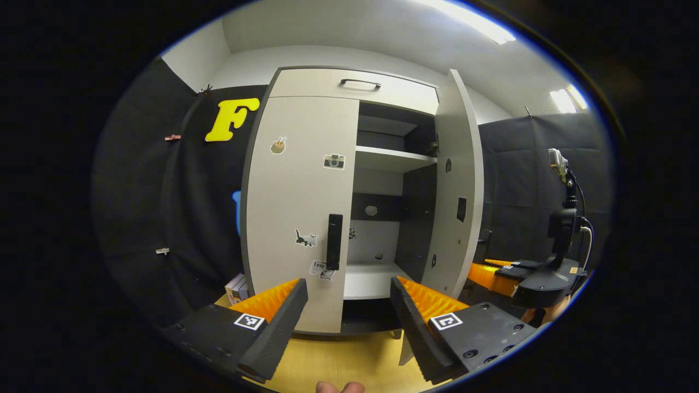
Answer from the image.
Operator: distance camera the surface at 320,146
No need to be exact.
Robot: The z-distance from the camera to the surface at 320,146 is 15 in.
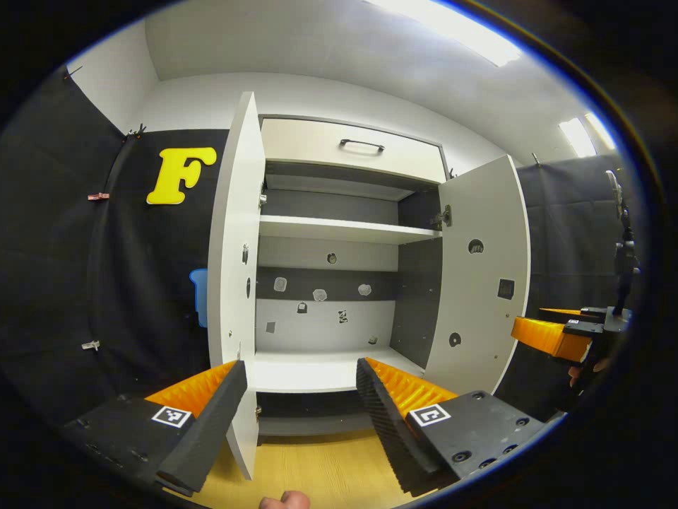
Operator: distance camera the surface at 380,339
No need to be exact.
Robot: The z-distance from the camera to the surface at 380,339 is 33 in.
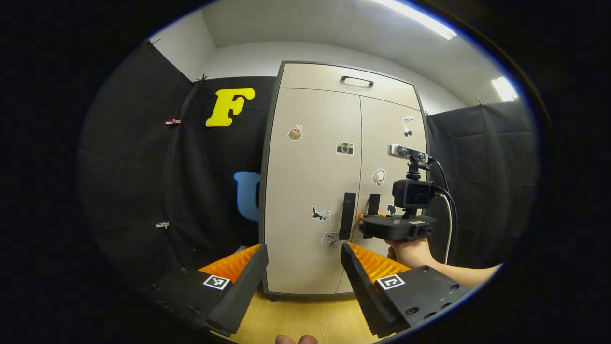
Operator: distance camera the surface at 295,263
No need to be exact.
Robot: The z-distance from the camera to the surface at 295,263 is 16 in.
